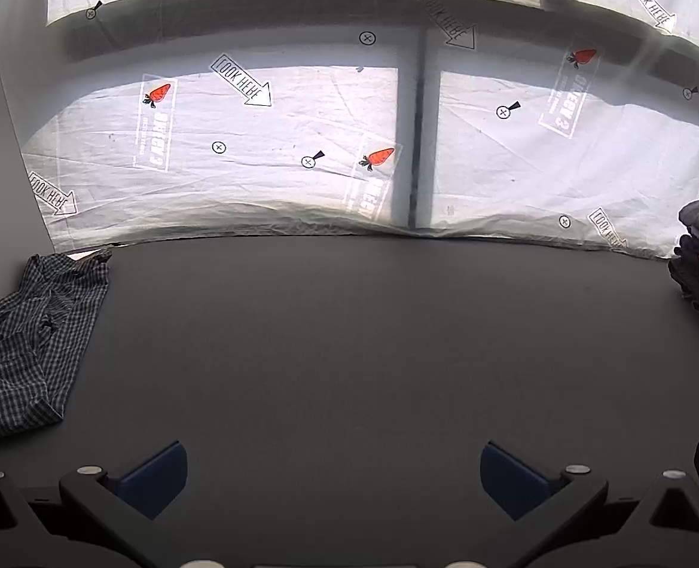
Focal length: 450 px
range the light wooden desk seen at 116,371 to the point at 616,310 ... Not visible.
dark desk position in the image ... 365,351
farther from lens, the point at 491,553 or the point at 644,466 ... The point at 644,466.
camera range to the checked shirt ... 53.3 cm.
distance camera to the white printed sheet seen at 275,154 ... 97.5 cm.
